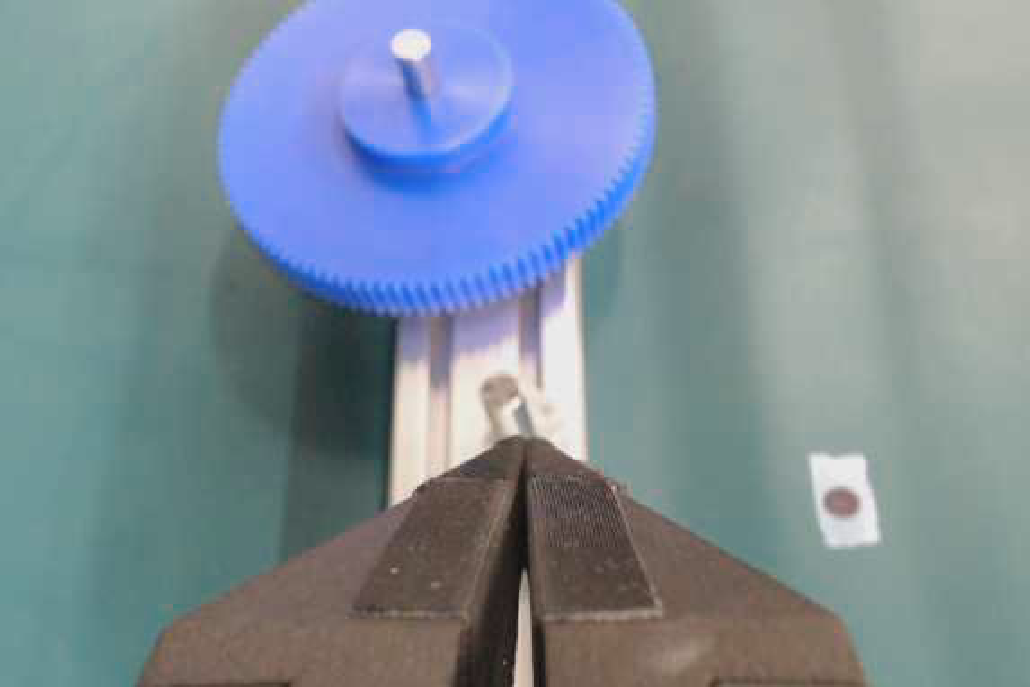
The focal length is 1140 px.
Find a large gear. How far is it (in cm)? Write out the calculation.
Pixel: (405, 202)
Edges: (220, 157), (649, 157)
Size in pixels = 649 - 220 = 429 px
Real size ≈ 15.5 cm
Distance = focal length · real size / size in pixels = 1140 · 15.5 / 429 = 41.2 cm
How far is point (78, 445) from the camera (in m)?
0.430
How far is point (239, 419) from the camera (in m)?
0.425
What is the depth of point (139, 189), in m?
0.488
